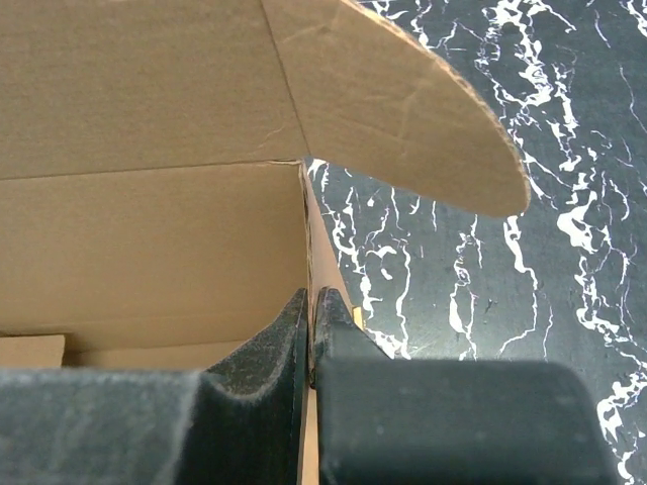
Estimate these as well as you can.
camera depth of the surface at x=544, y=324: 33 centimeters
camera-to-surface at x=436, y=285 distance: 35 centimeters
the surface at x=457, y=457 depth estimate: 3 centimeters
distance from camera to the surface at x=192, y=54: 10 centimeters
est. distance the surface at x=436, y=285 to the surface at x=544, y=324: 9 centimeters
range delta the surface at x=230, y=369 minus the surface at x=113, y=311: -20 centimeters
